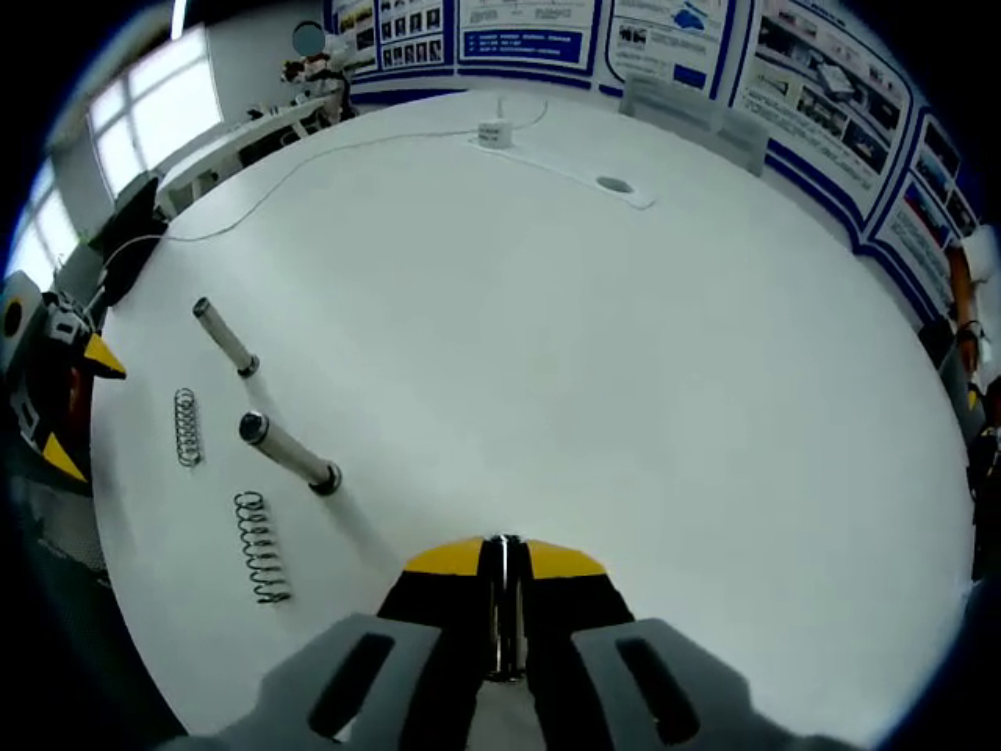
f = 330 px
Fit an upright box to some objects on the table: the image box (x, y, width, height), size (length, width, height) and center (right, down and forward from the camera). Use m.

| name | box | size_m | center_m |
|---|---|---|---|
| metal rod | [239, 411, 102, 83] | [0.015, 0.011, 0.059] | [-0.077, 0.031, 0.105] |

